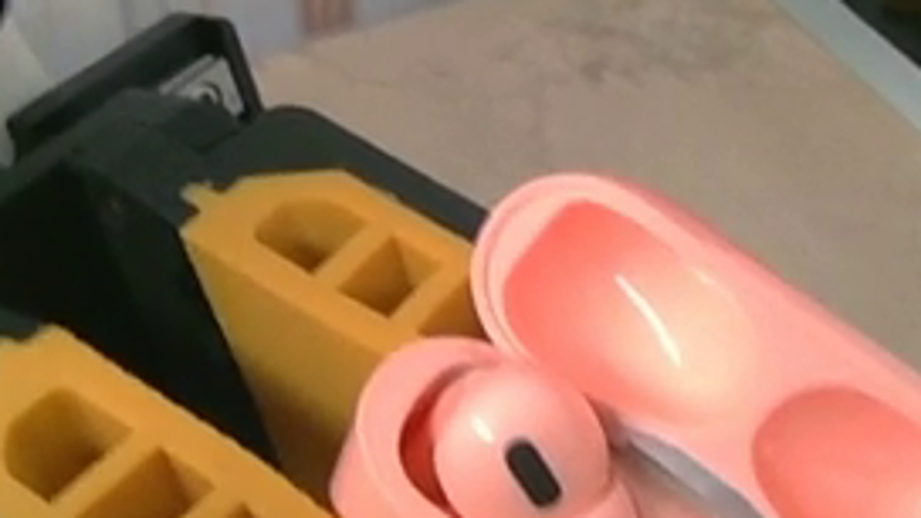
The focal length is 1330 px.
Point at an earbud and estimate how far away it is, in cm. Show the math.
Location: (523, 472)
Endpoints: (453, 513), (607, 449)
Size in the image = sqrt((607 - 453)^2 + (513 - 449)^2) = 167 px
Actual size: about 1.5 cm
Depth = focal length * actual size / size in the image = 1330 * 1.5 / 167 = 11.9 cm
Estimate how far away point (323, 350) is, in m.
0.141
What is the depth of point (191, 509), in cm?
12.2
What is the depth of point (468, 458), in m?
0.116
